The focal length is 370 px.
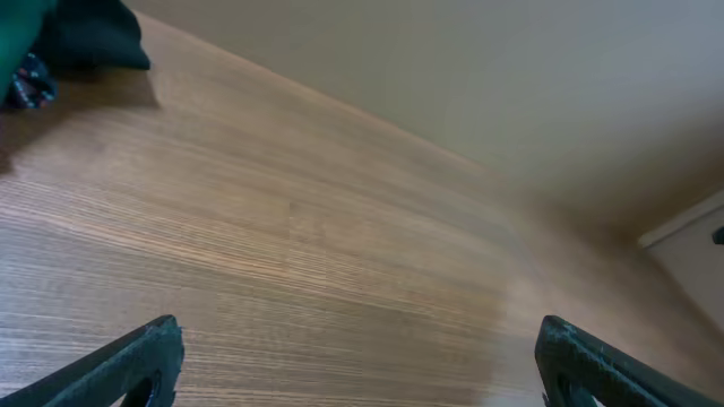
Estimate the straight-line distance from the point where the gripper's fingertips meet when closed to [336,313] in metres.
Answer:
0.211

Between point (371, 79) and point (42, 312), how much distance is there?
49.9cm

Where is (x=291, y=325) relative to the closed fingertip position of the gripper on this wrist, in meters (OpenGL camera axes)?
(-0.052, -0.055, -0.176)

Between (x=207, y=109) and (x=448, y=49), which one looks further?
(x=448, y=49)

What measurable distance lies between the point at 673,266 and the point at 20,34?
3.778 ft

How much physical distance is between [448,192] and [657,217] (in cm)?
65.4

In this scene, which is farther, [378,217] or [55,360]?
[378,217]

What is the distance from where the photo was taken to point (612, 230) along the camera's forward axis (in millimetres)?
865

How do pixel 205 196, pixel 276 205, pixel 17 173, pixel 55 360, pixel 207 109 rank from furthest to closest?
pixel 207 109, pixel 276 205, pixel 205 196, pixel 17 173, pixel 55 360

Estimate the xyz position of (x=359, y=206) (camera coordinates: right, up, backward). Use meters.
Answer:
(-0.005, -0.002, -0.420)

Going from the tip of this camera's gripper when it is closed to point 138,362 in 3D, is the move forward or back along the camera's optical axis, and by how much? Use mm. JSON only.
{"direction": "back", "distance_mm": 18}

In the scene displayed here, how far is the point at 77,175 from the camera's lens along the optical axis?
26.9cm

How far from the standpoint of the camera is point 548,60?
584mm

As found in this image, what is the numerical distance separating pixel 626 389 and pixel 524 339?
37.7cm

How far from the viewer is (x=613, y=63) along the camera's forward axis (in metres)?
0.596

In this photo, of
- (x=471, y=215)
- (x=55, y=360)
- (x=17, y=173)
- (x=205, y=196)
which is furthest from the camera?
(x=471, y=215)

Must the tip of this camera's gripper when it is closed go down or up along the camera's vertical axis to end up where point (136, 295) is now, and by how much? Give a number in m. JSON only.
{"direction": "down", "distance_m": 0.024}

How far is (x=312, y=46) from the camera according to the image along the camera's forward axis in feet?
1.773

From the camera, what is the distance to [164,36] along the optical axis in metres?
0.470

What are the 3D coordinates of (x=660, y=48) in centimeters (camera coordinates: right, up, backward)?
(47.6, 25.2, -58.3)

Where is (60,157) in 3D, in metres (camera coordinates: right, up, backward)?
(-0.227, 0.035, -0.273)

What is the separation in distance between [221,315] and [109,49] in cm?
25.4

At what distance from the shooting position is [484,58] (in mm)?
575

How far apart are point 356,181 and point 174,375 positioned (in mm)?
373

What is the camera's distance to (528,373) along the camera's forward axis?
1.191 feet

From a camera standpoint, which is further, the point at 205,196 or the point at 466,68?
the point at 466,68

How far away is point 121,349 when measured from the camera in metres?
0.073
